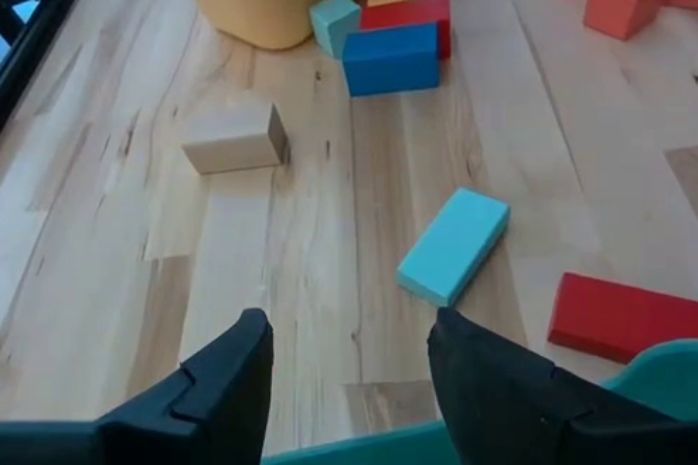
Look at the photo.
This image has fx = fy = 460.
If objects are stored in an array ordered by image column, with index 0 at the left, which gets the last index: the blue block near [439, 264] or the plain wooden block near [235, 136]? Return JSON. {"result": "the blue block"}
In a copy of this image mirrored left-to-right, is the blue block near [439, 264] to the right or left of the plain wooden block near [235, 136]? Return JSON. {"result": "left"}
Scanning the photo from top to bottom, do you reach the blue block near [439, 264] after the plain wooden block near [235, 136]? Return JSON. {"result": "yes"}
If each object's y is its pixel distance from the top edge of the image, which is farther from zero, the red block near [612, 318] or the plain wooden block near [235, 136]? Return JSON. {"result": "the red block"}
